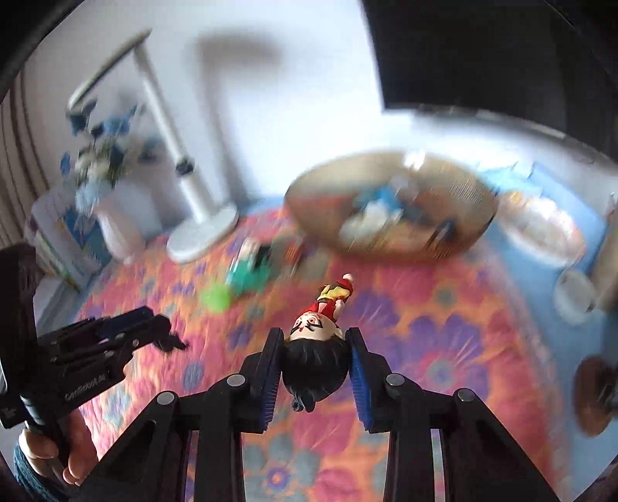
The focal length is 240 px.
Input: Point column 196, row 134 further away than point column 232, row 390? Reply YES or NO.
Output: YES.
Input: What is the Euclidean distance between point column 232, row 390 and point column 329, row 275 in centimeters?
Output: ~21.7 cm
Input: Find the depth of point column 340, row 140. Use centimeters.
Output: Approximately 39.7 cm.
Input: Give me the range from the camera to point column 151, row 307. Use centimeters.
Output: Close to 30.5 cm.
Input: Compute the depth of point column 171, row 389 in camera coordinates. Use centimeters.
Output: Around 20.3 cm.
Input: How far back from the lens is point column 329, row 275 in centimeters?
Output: 27.8 cm or so.
